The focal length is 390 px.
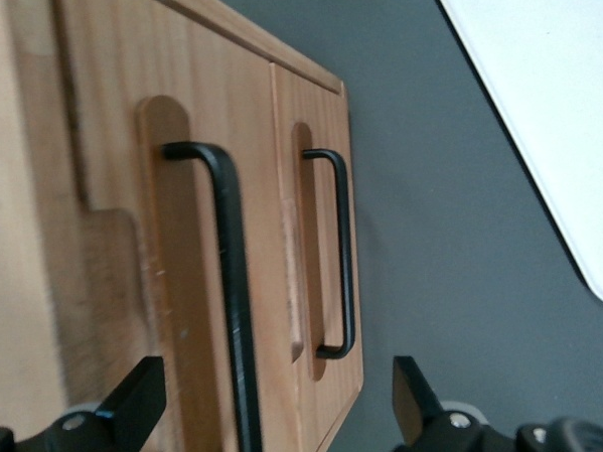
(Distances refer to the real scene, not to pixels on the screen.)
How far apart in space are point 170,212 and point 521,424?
41.0 cm

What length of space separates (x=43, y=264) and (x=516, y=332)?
39.7cm

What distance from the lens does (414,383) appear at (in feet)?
0.384

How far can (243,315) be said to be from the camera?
0.171m

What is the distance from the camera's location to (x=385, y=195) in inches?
16.22

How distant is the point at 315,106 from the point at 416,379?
261 millimetres

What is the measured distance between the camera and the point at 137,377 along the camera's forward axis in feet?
0.400

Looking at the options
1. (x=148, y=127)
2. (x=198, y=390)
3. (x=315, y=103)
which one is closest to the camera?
(x=148, y=127)

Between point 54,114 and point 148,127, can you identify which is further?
point 148,127

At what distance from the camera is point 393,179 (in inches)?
15.99

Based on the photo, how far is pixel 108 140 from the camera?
0.469 feet

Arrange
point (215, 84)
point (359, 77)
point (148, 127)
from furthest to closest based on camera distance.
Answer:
point (359, 77) > point (215, 84) > point (148, 127)

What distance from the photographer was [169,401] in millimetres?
163

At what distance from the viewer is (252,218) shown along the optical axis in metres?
0.233

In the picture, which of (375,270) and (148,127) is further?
(375,270)

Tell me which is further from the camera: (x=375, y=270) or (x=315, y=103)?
(x=375, y=270)

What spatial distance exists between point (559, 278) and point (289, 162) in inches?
10.71

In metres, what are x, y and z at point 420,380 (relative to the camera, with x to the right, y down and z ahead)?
(0.037, 0.047, 0.118)

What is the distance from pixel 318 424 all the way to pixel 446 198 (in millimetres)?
242

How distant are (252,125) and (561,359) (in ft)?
1.165

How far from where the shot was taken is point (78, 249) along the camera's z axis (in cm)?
13.1

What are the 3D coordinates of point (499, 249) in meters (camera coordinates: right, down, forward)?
(0.190, 0.022, 0.372)

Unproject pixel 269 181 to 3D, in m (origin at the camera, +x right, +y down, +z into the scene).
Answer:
(-0.021, -0.029, 0.254)
